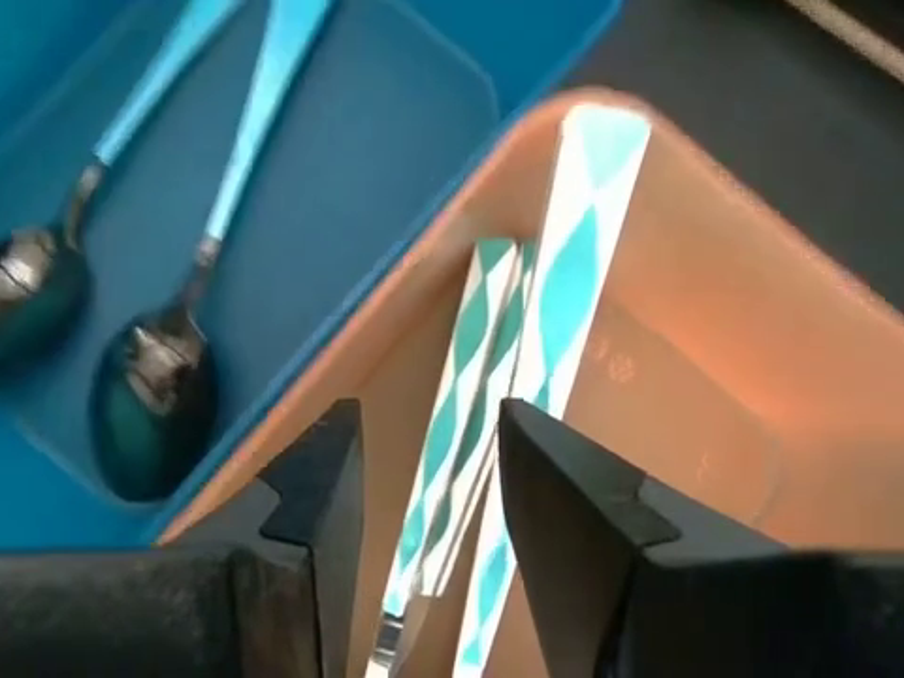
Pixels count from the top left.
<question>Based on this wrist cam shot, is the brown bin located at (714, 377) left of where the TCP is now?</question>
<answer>no</answer>
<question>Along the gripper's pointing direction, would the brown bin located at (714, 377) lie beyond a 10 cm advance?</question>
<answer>no</answer>
